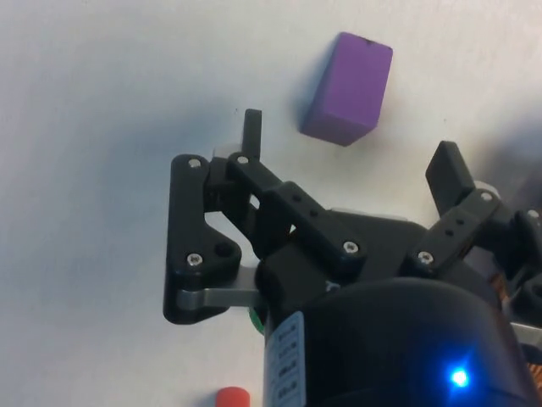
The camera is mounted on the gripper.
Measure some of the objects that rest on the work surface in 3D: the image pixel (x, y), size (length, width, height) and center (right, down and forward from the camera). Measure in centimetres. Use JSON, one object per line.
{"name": "purple block", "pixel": [346, 106], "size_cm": [5.3, 2.9, 3.1], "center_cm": [3.7, -5.2, 25.8]}

